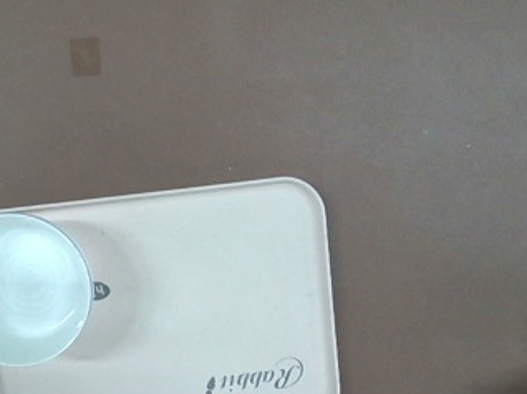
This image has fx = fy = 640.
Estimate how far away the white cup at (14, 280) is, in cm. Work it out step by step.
Physical size: about 11.9 cm
Endpoints: (14, 214), (14, 365)
Size in the image = 365 - 214 = 151 px
Depth = focal length * physical size / size in the image = 640 * 11.9 / 151 = 50.4 cm
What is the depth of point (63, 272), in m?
0.531
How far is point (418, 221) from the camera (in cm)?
54.9
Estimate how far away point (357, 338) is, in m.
0.564
